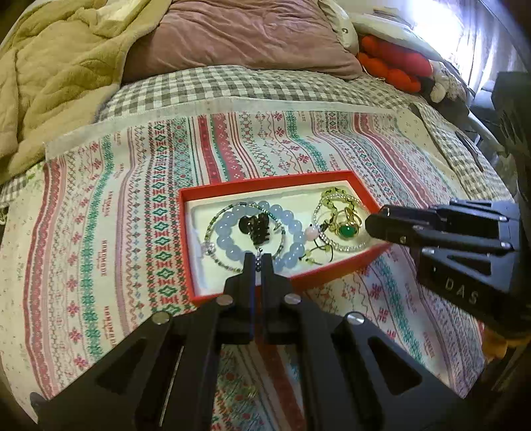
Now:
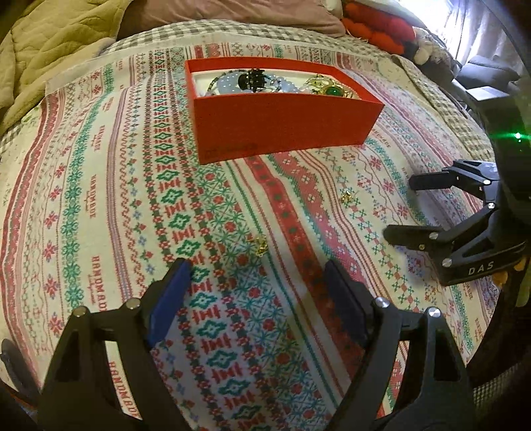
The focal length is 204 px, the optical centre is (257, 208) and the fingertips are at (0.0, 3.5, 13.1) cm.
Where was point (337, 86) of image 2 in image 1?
[349, 207]
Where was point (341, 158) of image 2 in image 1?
[340, 296]
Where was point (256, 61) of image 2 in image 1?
[261, 182]
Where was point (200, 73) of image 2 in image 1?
[197, 203]
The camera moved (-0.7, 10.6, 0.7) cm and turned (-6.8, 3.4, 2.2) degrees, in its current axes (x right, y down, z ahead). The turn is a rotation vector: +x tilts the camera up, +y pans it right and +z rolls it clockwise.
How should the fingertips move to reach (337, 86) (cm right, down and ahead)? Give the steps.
In image 1: (349, 207)
Lens distortion: too large to triangulate
Estimated depth ≈ 16.0 cm
Right of the camera ≈ 7.7 cm
Down from the camera ≈ -11.8 cm
From the fingertips = (right, down, depth) − fingertips = (7.7, -11.8, 16.0) − (0.0, 3.5, 13.1) = (7.7, -15.3, 2.9) cm
If I closed now, would that point be between the fingertips? no
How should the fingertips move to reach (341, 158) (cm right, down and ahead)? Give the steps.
In image 1: (340, 296)
Lens distortion: too large to triangulate
Estimated depth ≈ 17.5 cm
Right of the camera ≈ 7.9 cm
Down from the camera ≈ -4.7 cm
From the fingertips = (right, down, depth) − fingertips = (7.9, -4.7, 17.5) − (0.0, 3.5, 13.1) = (7.9, -8.2, 4.4) cm
If I closed now, would that point be between the fingertips? no
